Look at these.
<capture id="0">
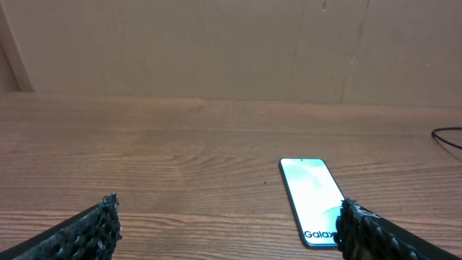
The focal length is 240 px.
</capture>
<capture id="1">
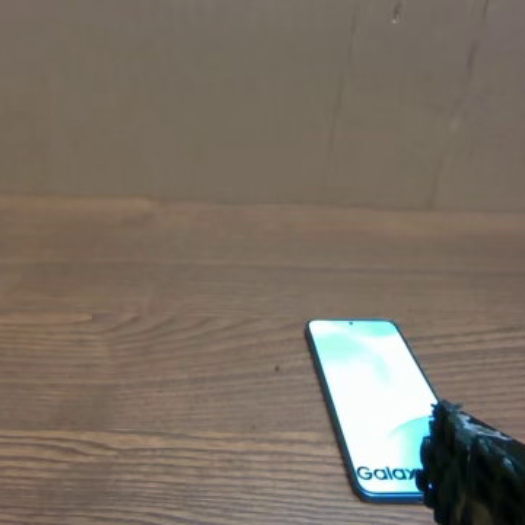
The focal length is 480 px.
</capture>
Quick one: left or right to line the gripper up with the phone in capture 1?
Right
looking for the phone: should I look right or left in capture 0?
Right
